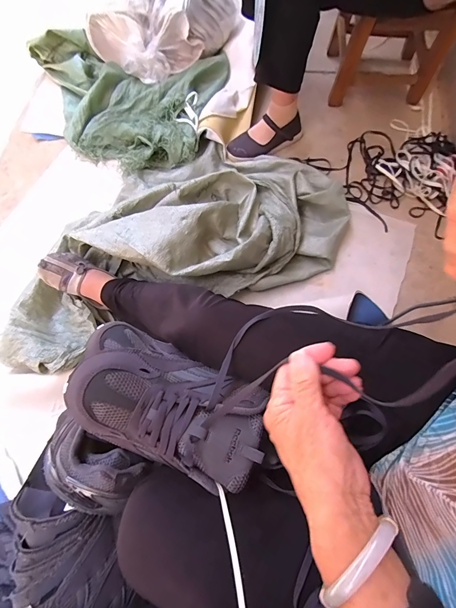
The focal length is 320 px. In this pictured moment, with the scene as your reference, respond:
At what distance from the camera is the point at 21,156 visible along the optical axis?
101.1cm

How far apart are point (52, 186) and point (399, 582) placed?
1.119m

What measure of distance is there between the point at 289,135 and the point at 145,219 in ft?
1.688

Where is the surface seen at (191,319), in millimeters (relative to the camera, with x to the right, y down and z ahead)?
(-47, 20, 412)

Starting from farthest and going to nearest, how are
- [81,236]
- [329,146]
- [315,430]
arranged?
[329,146]
[81,236]
[315,430]

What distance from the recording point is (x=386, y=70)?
113.1 cm

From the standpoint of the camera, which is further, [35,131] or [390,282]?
[35,131]

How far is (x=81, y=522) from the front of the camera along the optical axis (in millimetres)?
401

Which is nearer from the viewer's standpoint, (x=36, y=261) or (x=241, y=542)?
(x=241, y=542)

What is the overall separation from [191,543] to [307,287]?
1.999ft

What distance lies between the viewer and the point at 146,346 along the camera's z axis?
0.438 m

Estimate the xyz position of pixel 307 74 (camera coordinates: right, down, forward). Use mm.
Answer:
(262, -755, 1060)

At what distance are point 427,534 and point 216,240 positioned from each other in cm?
63.0

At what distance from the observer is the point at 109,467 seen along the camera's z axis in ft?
1.230

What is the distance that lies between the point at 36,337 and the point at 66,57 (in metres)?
1.036

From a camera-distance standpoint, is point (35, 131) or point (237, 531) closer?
point (237, 531)

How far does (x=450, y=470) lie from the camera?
0.291 m

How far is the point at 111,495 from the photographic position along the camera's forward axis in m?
0.377

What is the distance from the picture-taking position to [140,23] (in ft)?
3.195

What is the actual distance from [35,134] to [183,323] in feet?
3.300

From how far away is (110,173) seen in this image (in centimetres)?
93.5

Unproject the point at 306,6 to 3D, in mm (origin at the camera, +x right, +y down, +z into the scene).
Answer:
(168, -640, 692)

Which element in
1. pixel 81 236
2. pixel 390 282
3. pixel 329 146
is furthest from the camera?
pixel 329 146
